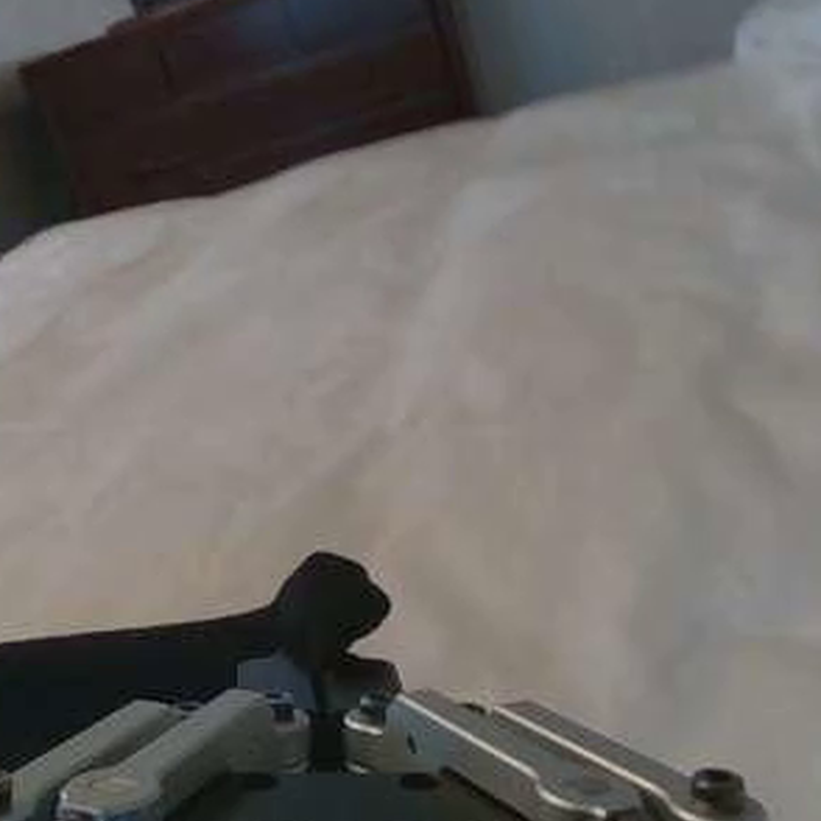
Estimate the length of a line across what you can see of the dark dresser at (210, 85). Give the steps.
True span ≈ 110.7 cm
Opposite edges: (55, 133), (450, 13)
Span in pixels = √((450 − 55)² + (133 − 13)²) = 413 px
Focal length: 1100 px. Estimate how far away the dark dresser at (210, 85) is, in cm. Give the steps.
Depth = focal length × true span ÷ span in pixels = 1100 × 110.7 ÷ 413 = 294.8 cm
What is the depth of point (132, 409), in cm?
73.5
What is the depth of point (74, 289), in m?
1.13
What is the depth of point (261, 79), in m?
2.84
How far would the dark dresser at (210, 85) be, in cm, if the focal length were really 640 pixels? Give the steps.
Depth = focal length × true span ÷ span in pixels = 640 × 110.7 ÷ 413 = 171.5 cm
